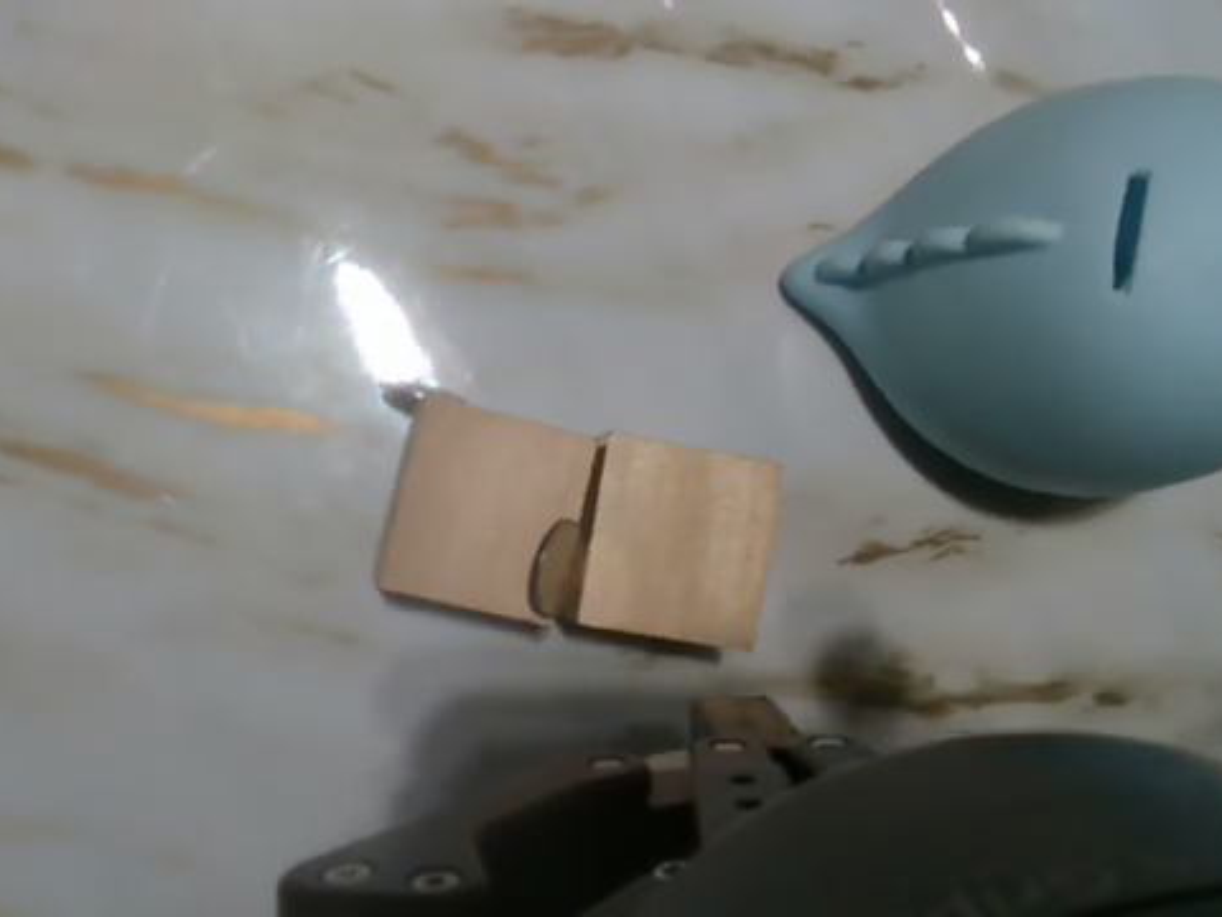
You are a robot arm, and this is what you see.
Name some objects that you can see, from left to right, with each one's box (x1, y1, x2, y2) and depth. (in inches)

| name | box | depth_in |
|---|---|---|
| wooden block | [377, 392, 596, 627] | 11.4 |
| wooden block | [578, 433, 782, 650] | 11.6 |

